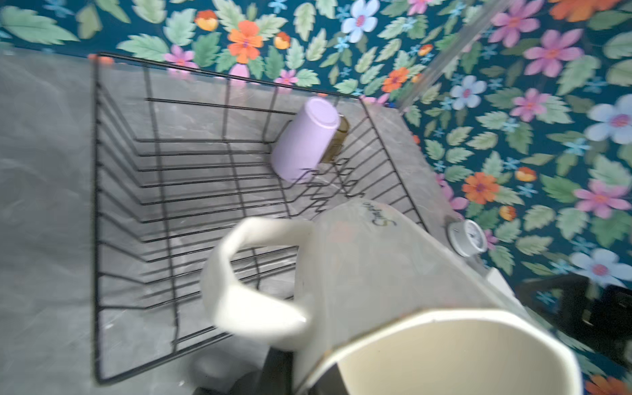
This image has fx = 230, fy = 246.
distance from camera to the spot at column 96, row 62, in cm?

The distance from the camera to the spot at column 96, row 62 is 24.9 cm.

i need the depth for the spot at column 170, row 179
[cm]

The z-distance from the camera to the spot at column 170, row 179 is 34.4 cm.

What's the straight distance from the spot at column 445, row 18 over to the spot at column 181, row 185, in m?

The distance from the spot at column 445, row 18 to the spot at column 181, row 185 is 0.749 m.

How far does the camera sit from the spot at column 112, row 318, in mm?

The spot at column 112, row 318 appears at a camera distance of 248 mm.

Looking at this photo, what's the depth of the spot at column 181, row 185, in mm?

The range from the camera to the spot at column 181, row 185 is 348 mm.

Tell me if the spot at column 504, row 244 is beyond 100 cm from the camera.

no

